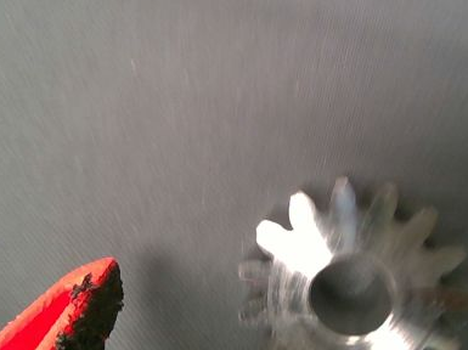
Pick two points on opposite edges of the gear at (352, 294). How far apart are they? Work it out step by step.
Actual span ≈ 4.2 cm
Edges: (250, 289), (440, 299)
Span in the image = √((440 - 250)² + (299 - 289)²) = 190 px
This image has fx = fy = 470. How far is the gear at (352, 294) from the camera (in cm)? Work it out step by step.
Depth = focal length · actual span / span in the image = 470 · 4.2 / 190 = 10.4 cm
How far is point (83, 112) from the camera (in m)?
0.112
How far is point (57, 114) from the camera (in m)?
0.113
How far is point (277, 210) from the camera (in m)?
0.109
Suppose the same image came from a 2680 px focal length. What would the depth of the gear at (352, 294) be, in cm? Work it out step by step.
Depth = focal length · actual span / span in the image = 2680 · 4.2 / 190 = 59.2 cm
